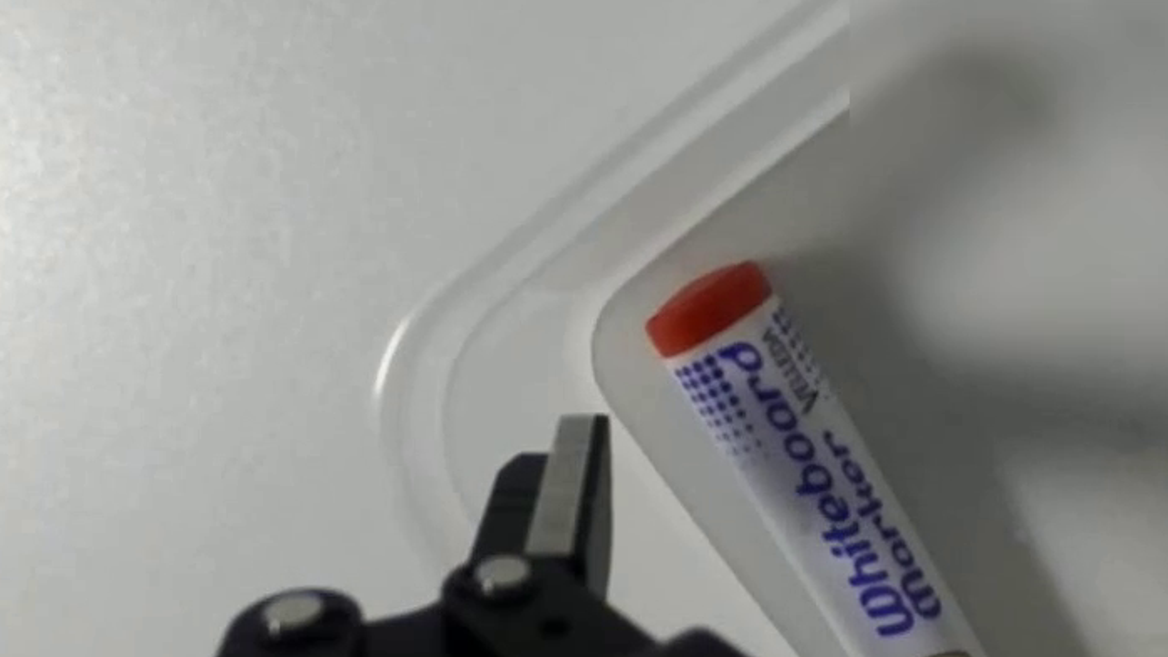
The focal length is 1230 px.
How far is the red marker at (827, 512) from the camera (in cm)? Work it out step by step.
Physical size ≈ 1.7 cm
Edge pixels: (782, 540), (884, 479)
Apparent size = √((884 − 782)² + (540 − 479)²) = 119 px
Depth = focal length × physical size ÷ apparent size = 1230 × 1.7 ÷ 119 = 17.6 cm
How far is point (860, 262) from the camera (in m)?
0.19
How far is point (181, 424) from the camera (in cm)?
20.8
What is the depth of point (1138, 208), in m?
0.18
